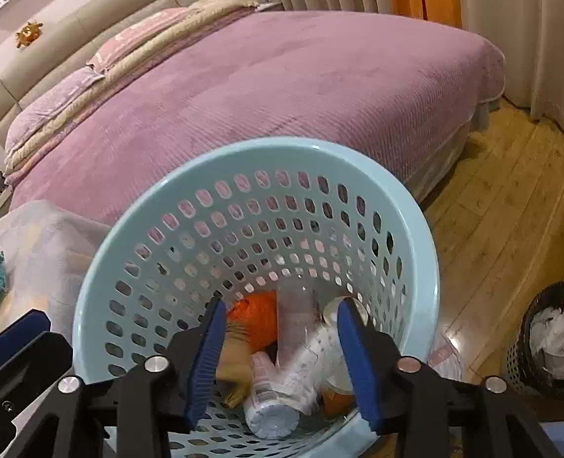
**Compute the depth of the point at (457,206) in camera coordinates. A rough figure will do.**
Roughly 0.92 meters.

**So how far away from us is the point at (173,21) in this picture? A rough figure will do.**
Roughly 1.35 meters.

**What distance separates the point at (232,19) from the camera? A rough figure will do.**
About 1.41 meters from the camera.

**Is the point at (137,325) at a shallower depth than the point at (476,392)? Answer yes or no.**
No

**Work out how far the point at (473,314) is from the camera's viewpoint. A rough figure will do.**
Roughly 0.70 meters from the viewpoint.

